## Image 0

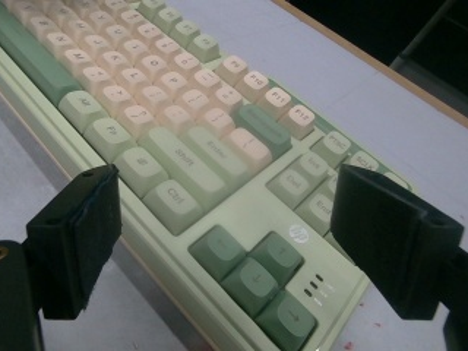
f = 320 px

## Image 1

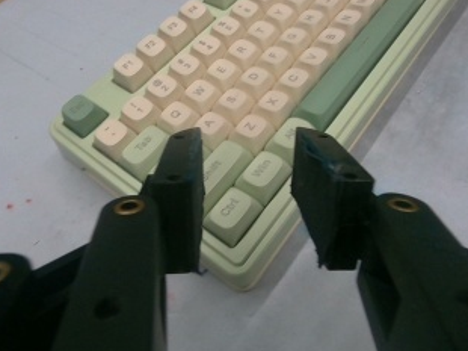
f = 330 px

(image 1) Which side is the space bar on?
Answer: right
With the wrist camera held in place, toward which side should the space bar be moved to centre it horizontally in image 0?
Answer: right
